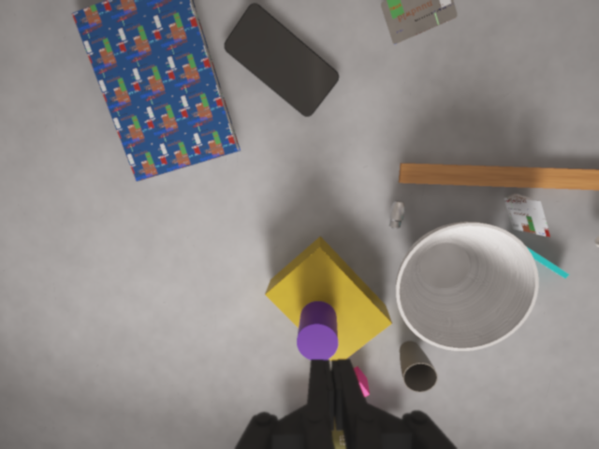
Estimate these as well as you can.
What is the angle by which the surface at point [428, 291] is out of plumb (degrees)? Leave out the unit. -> 41
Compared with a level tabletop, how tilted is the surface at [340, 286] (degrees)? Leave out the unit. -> 0
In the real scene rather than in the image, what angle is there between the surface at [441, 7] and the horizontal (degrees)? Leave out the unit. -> 0
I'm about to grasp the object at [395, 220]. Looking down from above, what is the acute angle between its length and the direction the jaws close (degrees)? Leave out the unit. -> 82
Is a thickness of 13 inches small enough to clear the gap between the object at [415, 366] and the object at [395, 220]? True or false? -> false
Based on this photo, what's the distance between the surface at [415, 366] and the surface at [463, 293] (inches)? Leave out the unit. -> 6
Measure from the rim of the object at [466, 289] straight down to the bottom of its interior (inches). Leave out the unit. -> 3
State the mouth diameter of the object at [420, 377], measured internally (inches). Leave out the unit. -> 2
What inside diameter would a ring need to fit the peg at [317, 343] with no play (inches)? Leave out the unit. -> 2
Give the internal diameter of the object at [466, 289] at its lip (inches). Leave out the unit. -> 7
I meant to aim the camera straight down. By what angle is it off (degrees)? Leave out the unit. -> 14
